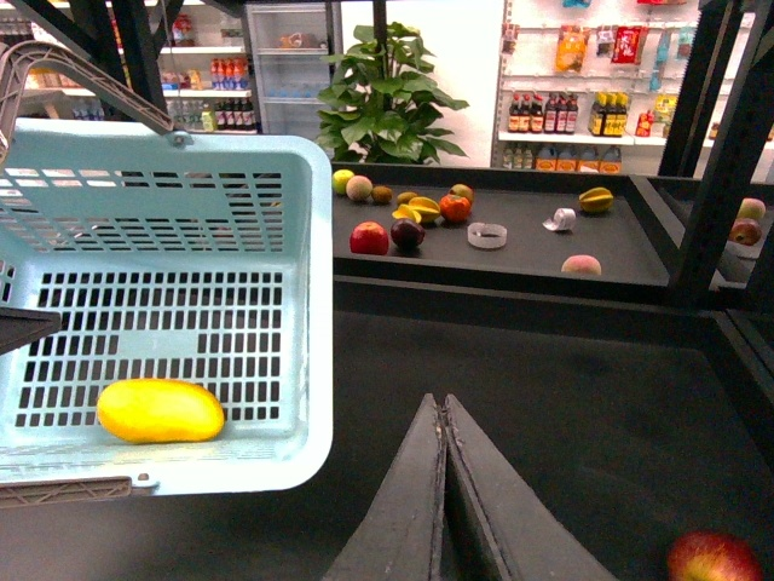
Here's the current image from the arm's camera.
Operator: What's the forward offset of the mango at column 140, row 410 from the fingertips along the tool axis?
Robot: 0.248 meters
Operator: What's the forward offset of the handle at column 28, row 55 from the fingertips along the tool axis?
Robot: 0.231 meters
Operator: Tell me how to nudge the arm so it's aiming right at the mango at column 140, row 410.
Robot: 0.234 meters left; 0.237 meters down
Operator: For alignment with the handle at column 28, row 55, how much vertical motion in the tool frame does the gripper need?
Robot: 0.053 meters up
